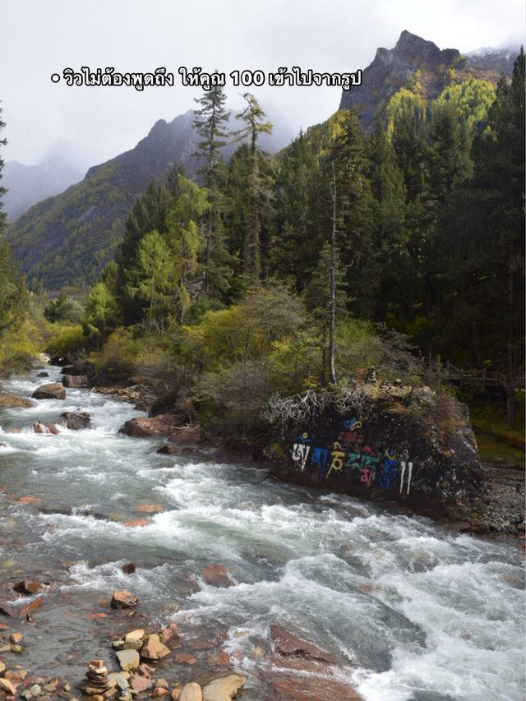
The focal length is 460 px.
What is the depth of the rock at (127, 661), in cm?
593.0
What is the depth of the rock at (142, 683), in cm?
555.1
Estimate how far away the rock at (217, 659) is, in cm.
630.1
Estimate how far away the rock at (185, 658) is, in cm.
623.2
